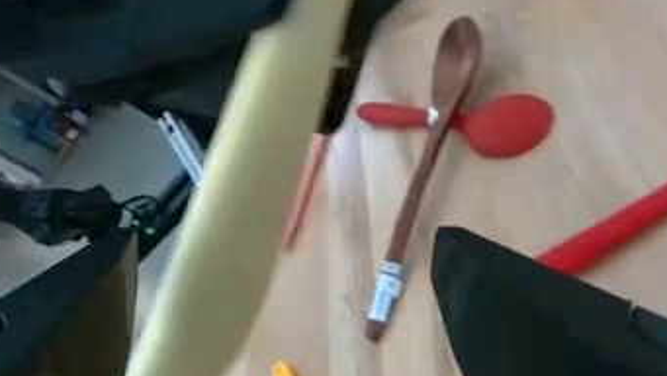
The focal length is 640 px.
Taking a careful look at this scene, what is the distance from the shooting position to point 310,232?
1.729 ft

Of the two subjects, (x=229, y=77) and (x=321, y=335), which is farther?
(x=321, y=335)

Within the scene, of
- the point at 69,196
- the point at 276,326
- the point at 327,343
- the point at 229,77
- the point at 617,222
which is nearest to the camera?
the point at 229,77

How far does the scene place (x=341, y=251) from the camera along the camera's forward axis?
0.474m

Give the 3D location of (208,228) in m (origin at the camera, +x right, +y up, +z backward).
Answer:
(-0.023, -0.007, -0.114)

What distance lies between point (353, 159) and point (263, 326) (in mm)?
152

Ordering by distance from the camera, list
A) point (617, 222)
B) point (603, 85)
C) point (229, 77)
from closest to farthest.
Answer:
1. point (229, 77)
2. point (617, 222)
3. point (603, 85)

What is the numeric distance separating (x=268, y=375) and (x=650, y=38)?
31.9 centimetres

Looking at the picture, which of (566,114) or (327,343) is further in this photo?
(327,343)

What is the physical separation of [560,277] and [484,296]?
1.0 centimetres

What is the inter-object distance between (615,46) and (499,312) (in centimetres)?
31.8

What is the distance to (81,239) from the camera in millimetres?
822

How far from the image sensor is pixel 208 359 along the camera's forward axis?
0.120 meters

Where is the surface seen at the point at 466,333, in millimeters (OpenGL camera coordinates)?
(19, -21, -101)

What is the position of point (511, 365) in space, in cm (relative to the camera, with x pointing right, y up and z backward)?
(2.2, -2.3, -8.9)

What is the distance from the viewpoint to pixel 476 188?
1.298 ft

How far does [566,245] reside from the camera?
1.041ft

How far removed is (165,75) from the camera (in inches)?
5.70

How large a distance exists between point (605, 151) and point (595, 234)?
50 millimetres

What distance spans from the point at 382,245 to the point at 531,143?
11.8 centimetres

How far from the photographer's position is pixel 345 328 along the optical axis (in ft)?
1.395

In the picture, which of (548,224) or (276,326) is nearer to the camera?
(548,224)

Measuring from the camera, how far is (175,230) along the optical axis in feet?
2.729
